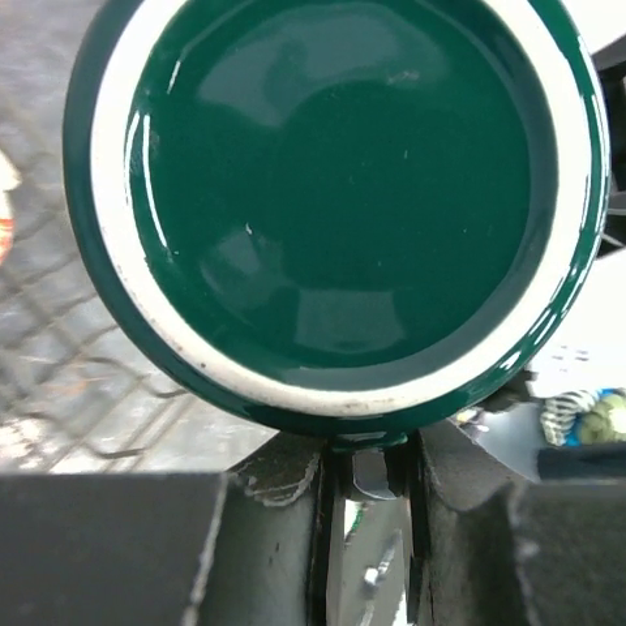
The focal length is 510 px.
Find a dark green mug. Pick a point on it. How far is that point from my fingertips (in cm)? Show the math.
Where the fingertips would meet: pixel (374, 378), depth ≈ 14.9 cm
Dark green mug: pixel (337, 201), depth ≈ 9.1 cm
Forward = object depth - fingertip depth = 9.1 - 14.9 = -5.8 cm
Right of the fingertips ≈ -0.6 cm
Down from the fingertips ≈ -3.9 cm
Straight-line distance = √(forward² + right² + down²) = √((-5.8)² + (-0.6)² + (-3.9)²) = 7.0 cm
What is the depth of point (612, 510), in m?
0.033
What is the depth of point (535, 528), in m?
0.032
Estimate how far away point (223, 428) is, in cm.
46.0
